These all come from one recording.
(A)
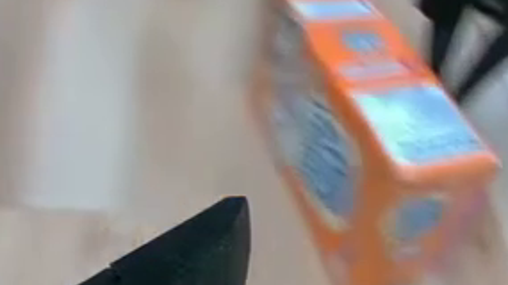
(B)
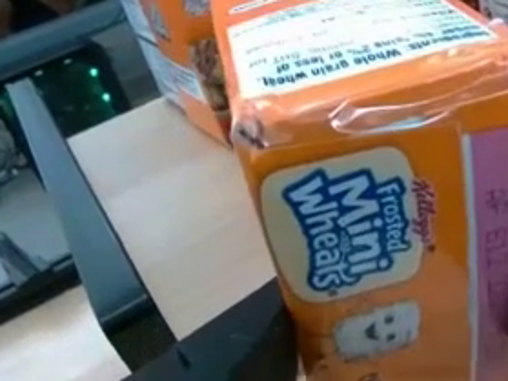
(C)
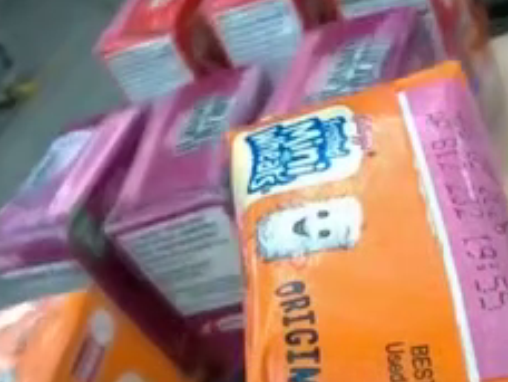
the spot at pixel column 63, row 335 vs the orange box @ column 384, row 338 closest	The orange box @ column 384, row 338.
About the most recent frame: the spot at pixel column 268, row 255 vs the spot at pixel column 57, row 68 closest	The spot at pixel column 268, row 255.
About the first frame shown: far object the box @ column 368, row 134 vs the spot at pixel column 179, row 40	The spot at pixel column 179, row 40.
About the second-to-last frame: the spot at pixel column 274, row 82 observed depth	3.0in.
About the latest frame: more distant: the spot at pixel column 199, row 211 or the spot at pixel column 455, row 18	The spot at pixel column 455, row 18.
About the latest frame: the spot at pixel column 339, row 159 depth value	3.9in.
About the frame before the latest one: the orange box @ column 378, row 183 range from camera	2.9in.
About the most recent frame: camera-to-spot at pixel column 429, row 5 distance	11.7in.
